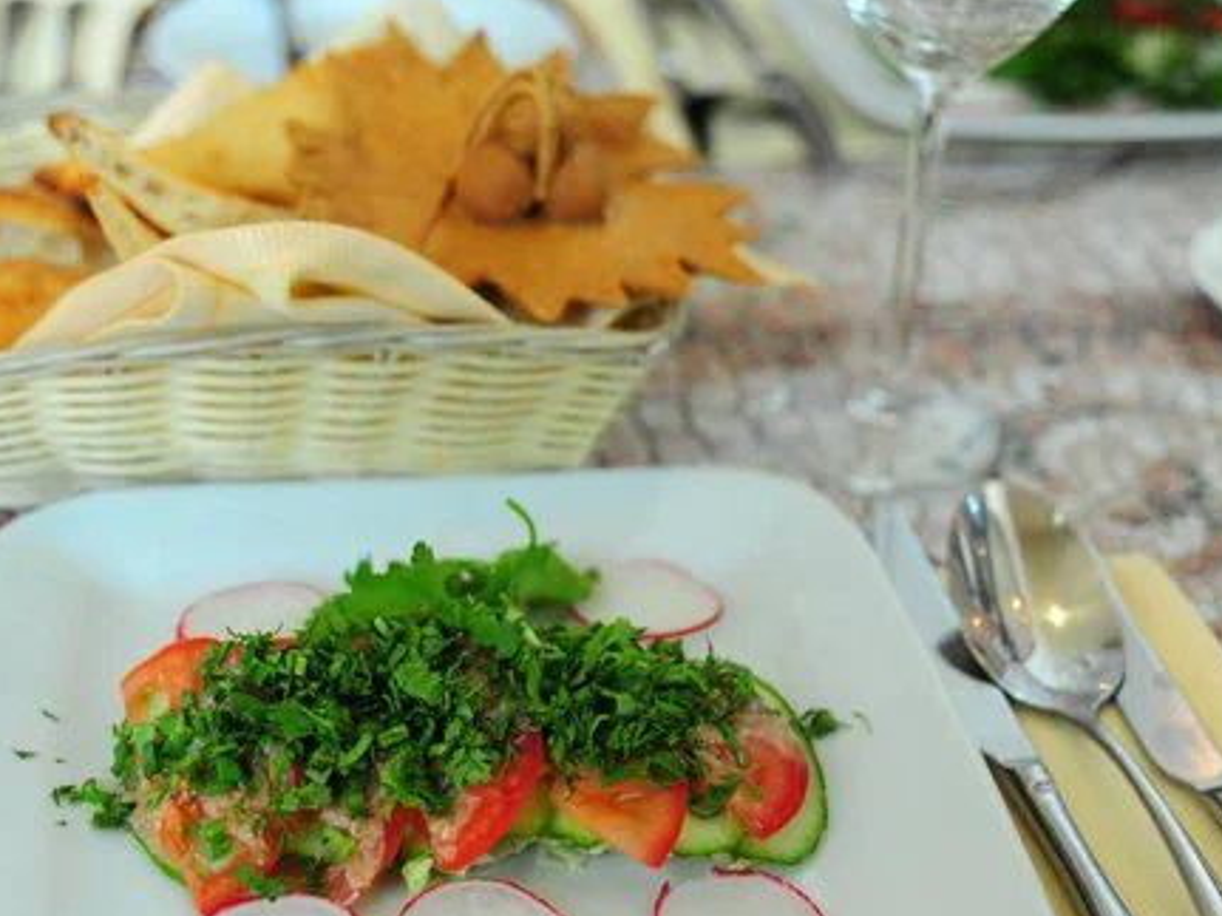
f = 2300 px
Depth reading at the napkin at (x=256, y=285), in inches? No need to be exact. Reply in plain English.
That's 22 inches.

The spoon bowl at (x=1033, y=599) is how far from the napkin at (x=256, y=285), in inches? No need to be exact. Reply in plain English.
That's roughly 8 inches.

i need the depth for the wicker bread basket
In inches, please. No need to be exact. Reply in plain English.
22 inches or so.

